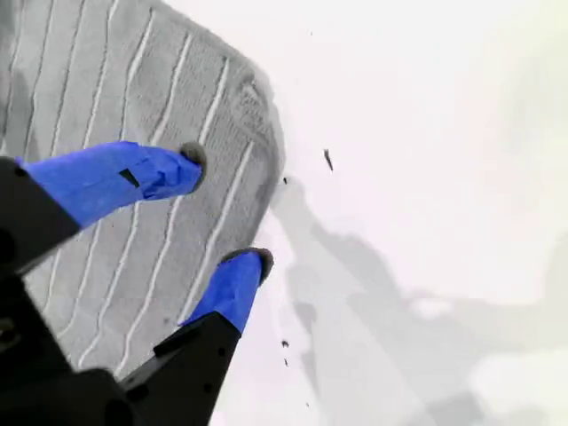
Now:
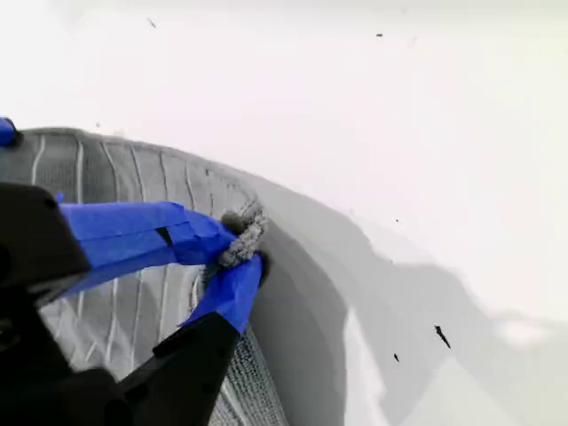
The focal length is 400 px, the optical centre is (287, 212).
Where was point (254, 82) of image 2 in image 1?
out of view
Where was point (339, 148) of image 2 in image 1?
out of view
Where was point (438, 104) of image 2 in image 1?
out of view
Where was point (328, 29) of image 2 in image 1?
out of view
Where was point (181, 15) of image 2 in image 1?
out of view
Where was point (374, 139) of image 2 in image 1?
out of view
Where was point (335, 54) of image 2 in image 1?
out of view
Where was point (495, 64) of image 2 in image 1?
out of view
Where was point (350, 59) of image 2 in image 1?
out of view
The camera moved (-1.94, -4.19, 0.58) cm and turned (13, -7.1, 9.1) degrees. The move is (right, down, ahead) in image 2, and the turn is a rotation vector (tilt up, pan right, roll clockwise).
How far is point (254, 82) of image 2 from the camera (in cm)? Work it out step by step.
In image 1: out of view, so can't triangulate
Estimated depth ~ 19.5 cm
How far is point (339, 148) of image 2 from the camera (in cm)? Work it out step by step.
In image 1: out of view, so can't triangulate
Estimated depth ~ 17.4 cm
